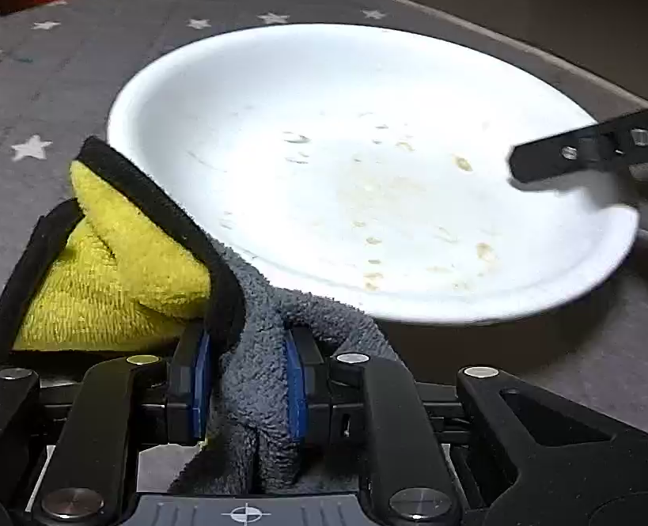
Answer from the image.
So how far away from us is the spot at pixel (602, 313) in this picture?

About 231 mm.

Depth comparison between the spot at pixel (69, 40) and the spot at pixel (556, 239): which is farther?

The spot at pixel (69, 40).

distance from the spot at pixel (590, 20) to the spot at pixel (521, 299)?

About 3167 mm.

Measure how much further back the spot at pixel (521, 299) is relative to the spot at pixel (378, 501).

About 104 mm.

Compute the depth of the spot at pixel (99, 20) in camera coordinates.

About 426 mm.

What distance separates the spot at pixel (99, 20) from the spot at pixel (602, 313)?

About 418 mm.

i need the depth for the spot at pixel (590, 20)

About 2730 mm.

